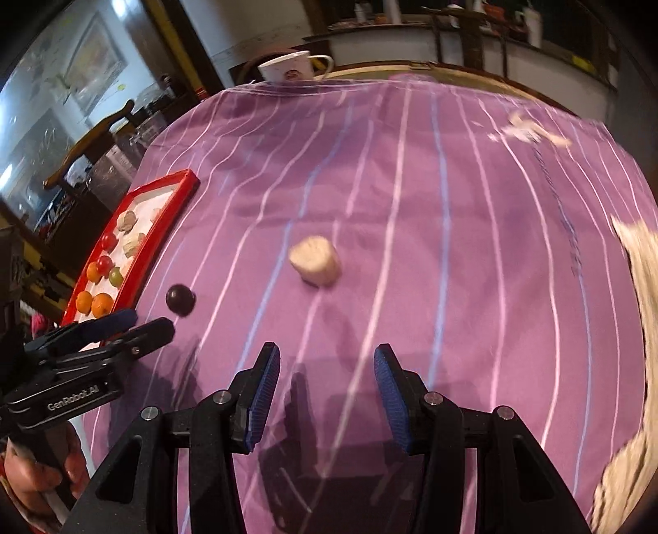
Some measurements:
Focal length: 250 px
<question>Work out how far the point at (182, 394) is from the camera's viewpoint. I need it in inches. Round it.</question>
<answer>6 inches, roughly.</answer>
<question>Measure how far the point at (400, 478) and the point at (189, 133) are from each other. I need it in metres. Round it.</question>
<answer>They're about 0.58 metres apart.</answer>
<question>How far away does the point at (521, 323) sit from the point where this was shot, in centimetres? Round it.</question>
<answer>It's 13 centimetres away.</answer>
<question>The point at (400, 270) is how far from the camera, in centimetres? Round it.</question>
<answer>The camera is 17 centimetres from the point at (400, 270).</answer>
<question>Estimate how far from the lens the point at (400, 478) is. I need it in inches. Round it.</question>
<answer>4 inches from the camera.</answer>
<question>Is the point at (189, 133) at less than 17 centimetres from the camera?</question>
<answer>No</answer>
